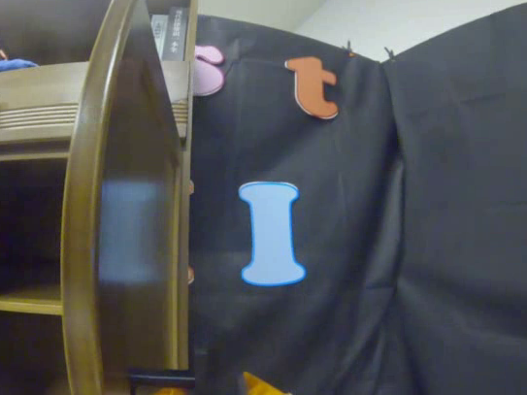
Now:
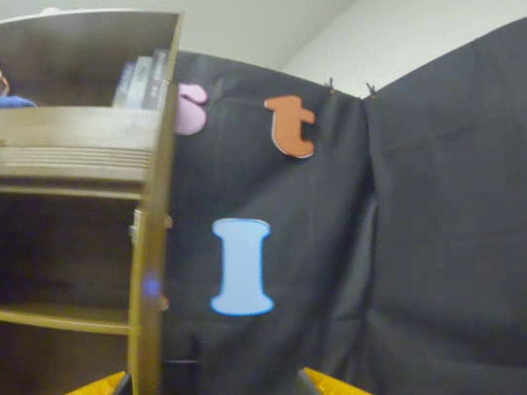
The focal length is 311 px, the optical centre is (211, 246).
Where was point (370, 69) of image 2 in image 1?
[387, 34]
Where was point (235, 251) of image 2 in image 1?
[264, 217]
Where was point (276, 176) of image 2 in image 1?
[301, 137]
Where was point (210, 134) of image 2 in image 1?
[229, 95]
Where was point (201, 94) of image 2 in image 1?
[217, 55]
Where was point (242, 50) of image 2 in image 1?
[247, 16]
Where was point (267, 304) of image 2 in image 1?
[298, 272]
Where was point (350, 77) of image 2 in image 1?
[368, 41]
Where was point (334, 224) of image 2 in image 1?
[363, 189]
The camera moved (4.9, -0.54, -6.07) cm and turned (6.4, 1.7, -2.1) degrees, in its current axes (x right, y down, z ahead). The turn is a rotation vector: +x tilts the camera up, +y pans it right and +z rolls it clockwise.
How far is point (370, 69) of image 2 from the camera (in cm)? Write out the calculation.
In image 1: (387, 34)
Lens distortion: too large to triangulate
Estimated depth ≈ 123.0 cm
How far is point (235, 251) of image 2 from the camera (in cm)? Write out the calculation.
In image 1: (264, 217)
Lens distortion: small
With the camera's turn undone = (264, 217) rotated by (-6.4, -1.7, 2.1) degrees = (255, 254)
Parallax in x = 255 - 235 = 20 px
Pixels from centre = 255 - 211 = 44 px
Depth = (focal length × move right - pixels from centre × move ahead) / parallax = (311 × 4.9 - 44 × (-6.07)) / 20 = (1523.9 - (-267.08)) / 20 = 1790.98 / 20 = 89.5 cm
